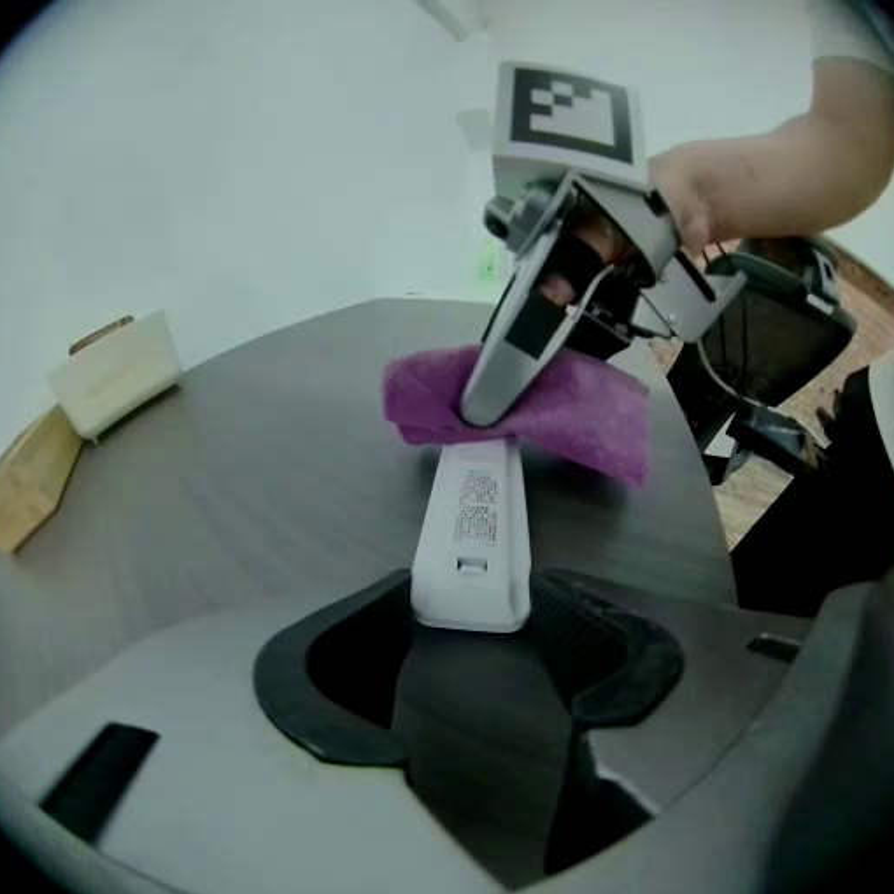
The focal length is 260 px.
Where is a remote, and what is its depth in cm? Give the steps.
Pixel: (472, 516)
Edges: (419, 536), (528, 536)
Size in pixels = 528 - 419 = 109 px
True size ≈ 4.5 cm
Depth = focal length × true size / size in pixels = 260 × 4.5 / 109 = 10.7 cm
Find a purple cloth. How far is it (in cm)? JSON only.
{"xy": [539, 407], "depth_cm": 14.3}
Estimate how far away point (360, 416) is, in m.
0.222
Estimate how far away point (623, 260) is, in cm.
9.7
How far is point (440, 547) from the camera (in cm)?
10.0
